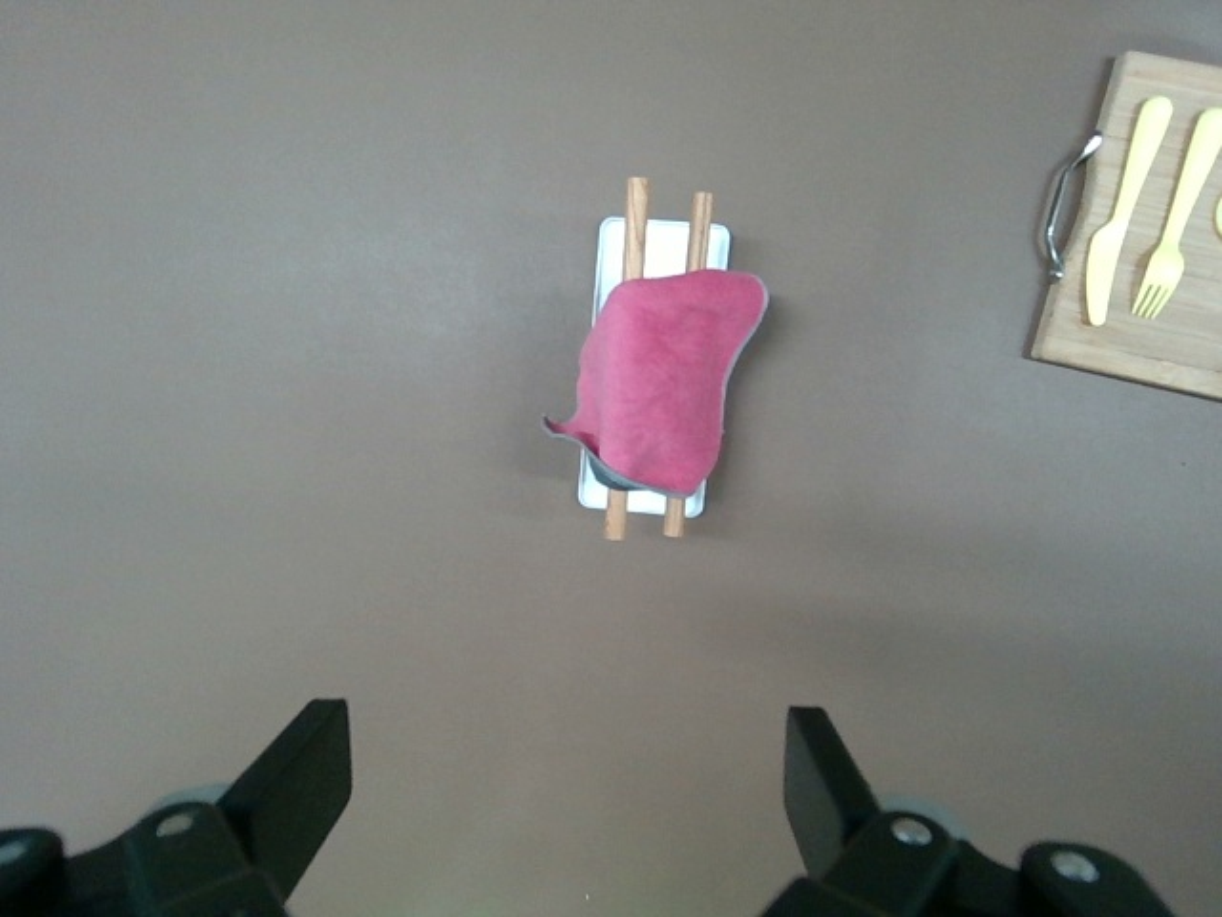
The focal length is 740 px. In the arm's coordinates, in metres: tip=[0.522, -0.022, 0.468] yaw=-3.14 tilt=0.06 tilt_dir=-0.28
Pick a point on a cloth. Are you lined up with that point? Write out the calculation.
Cloth: pixel (663, 344)
Where the gripper would land: (639, 504)
Gap right in the picture ~ 0.021 m
Gap up in the picture ~ 0.120 m
Picture right, in the arm's axes = (cos(yaw), sin(yaw)) = (cos(-3.14), sin(-3.14)) = (-1.000, -0.002)
Picture up, in the arm's axes = (-sin(yaw), cos(yaw)) = (0.002, -1.000)
Move = gap right * picture right + gap up * picture up = 0.021 * (-1.000, -0.002) + 0.120 * (0.002, -1.000) = (-0.021, -0.120) m
New position = tip + move = (0.522, -0.022) + (-0.021, -0.120) = (0.501, -0.142) m
Distance to move = sqrt((-0.021)**2 + (-0.120)**2) = 0.122 m
Lined up (within 0.02 m)? 0.122 >= 0.02, so no
